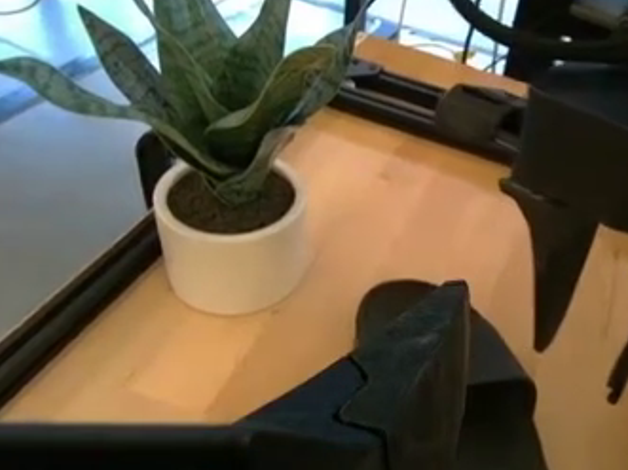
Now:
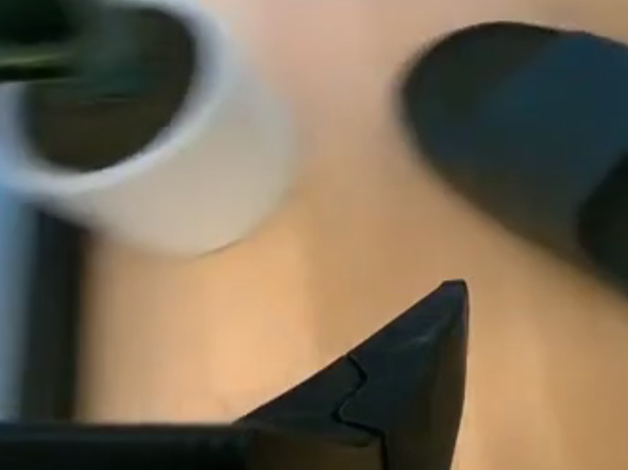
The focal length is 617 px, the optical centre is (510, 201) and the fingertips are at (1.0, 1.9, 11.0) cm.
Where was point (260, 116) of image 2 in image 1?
[290, 257]
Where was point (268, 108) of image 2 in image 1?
[297, 257]
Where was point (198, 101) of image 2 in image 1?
[266, 229]
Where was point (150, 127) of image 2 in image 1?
[229, 228]
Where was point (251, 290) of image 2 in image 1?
[206, 345]
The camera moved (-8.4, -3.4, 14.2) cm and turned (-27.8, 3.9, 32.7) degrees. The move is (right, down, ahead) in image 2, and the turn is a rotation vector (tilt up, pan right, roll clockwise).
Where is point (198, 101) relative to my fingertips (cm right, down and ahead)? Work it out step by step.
Match in image 1: (266, 229)
Lens distortion: small, but the point shifts too little to triangulate reliably
Depth: about 23.4 cm
Right of the camera = (x - centre x) * depth / focal length = (198 - 510) * 23.4 / 617 = -11.8 cm
Down from the camera = (y - centre y) * depth / focal length = (101 - 201) * 23.4 / 617 = -3.8 cm
Offset = (right, down, depth) - fingertips = (-11.8, -3.8, 23.4) - (1.0, 1.9, 11.0) = (-12.8, -5.7, 12.4) cm
Would closing now pinch that exact spot? no
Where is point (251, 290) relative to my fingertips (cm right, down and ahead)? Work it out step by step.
Match in image 1: (206, 345)
Lens distortion: small
With the camera's turn undone = (206, 345) rotated by (27.8, -3.9, -32.7) degrees = (215, 208)
Disparity in y = 208 - 290 = -82 px
Pixels from centre = 208 - 201 = 7 px
Depth = (focal length * move down - pixels from centre * move ahead) / disparity = (617 * (-3.4) - 7 * 14.2) / (-82) = (-2097.8 - 99.4) / (-82) = -2197.2 / (-82) = 26.8 cm
Right of the camera = (x - centre x) * depth / focal length = (251 - 510) * 26.8 / 617 = -11.2 cm
Down from the camera = (y - centre y) * depth / focal length = (290 - 201) * 26.8 / 617 = 3.9 cm
Offset = (right, down, depth) - fingertips = (-11.2, 3.9, 26.8) - (1.0, 1.9, 11.0) = (-12.2, 2.0, 15.8) cm
Would closing now pinch that exact spot? no
